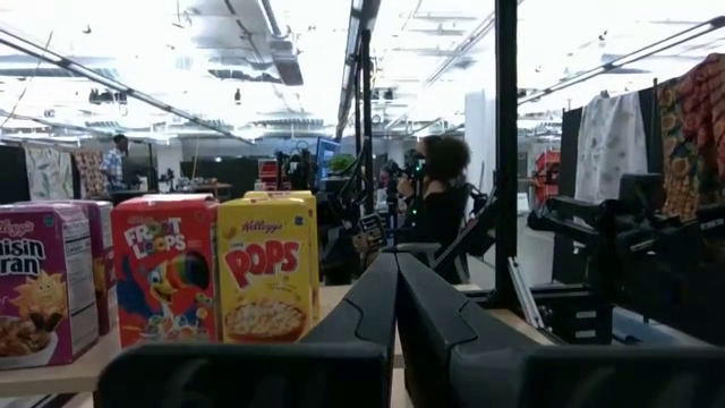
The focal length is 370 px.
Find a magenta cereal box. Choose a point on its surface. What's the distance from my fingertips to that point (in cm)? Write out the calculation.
Where the fingertips would meet: at (398, 271), depth ≈ 11.0 cm
Magenta cereal box: at (49, 312), depth ≈ 26.7 cm
Ahead = object depth − fingertip depth = 26.7 − 11.0 = 15.7 cm
Right of the fingertips ≈ -24.2 cm
Down from the fingertips ≈ 5.8 cm
Distance = √(ahead² + right² + down²) = √(15.7² + (-24.2)² + 5.8²) = 29.4 cm
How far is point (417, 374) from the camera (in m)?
0.078
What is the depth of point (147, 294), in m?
0.279
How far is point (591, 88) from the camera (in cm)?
443.2
